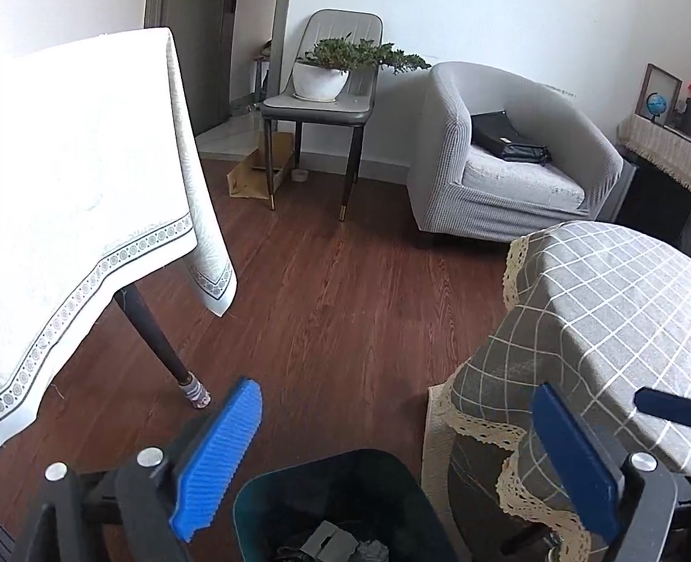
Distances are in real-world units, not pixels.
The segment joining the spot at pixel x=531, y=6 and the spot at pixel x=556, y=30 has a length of 6.4 inches.
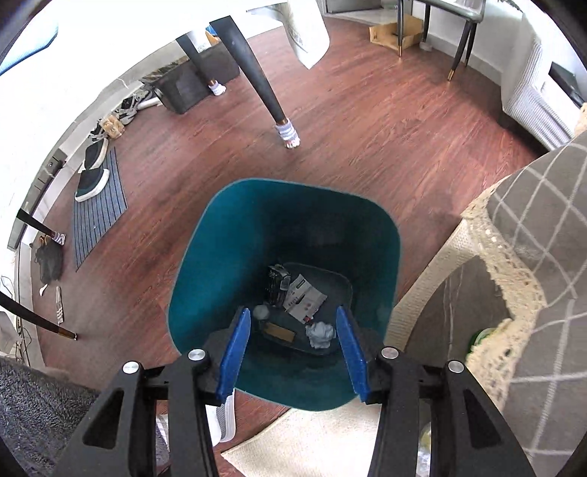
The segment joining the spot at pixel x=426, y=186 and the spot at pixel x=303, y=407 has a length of 23.1 inches.
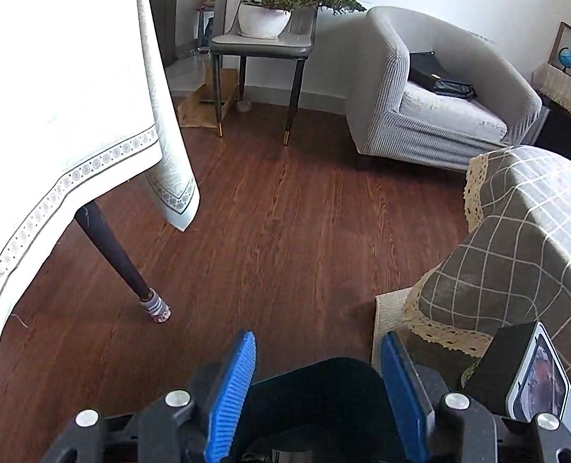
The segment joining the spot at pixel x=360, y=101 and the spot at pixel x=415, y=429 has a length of 48.3 inches.
